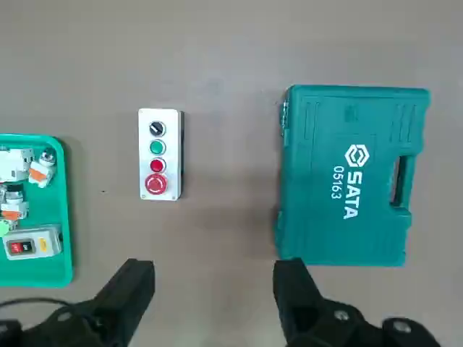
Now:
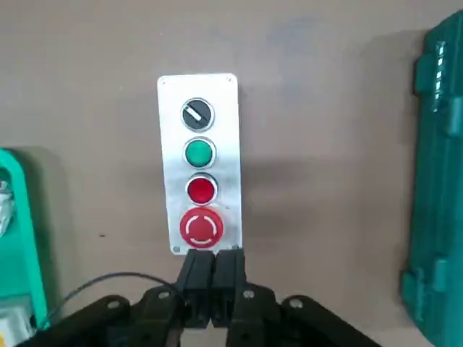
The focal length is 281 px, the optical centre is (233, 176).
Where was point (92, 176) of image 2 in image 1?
[100, 156]
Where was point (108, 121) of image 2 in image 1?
[111, 126]
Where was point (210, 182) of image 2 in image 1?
[161, 162]
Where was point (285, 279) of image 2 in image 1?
[208, 224]
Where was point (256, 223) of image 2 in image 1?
[192, 189]
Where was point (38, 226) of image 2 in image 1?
[67, 183]
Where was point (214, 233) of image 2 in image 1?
[161, 187]
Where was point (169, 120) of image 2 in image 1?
[143, 130]
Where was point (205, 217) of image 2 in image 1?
[157, 178]
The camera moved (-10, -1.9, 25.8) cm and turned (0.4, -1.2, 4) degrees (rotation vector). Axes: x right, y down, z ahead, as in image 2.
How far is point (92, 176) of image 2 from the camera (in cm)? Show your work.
Match in image 1: (100, 156)
Lens distortion: small
Corrected for the turn = (100, 156) rotated by (-0.4, 1.2, -4) degrees = (106, 167)
Parallax in x = 106 - 92 = 14 px
Pixels from centre = 106 - 233 = -127 px
Depth = (focal length * move right - pixels from centre * move ahead) / parallax = (281 * (-10) - (-127) * 25.8) / 14 = (-2810 - (-3276.6)) / 14 = 466.6 / 14 = 33.3 cm
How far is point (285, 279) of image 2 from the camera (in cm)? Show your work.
Match in image 1: (208, 224)
Lens distortion: small
Corrected for the turn = (208, 224) rotated by (-0.4, 1.2, -4) degrees = (217, 227)
Parallax in x = 217 - 285 = -68 px
Pixels from centre = 217 - 233 = -16 px
Depth = (focal length * move right - pixels from centre * move ahead) / parallax = (281 * (-10) - (-16) * 25.8) / (-68) = (-2810 - (-412.8)) / (-68) = -2397.2 / (-68) = 35.3 cm
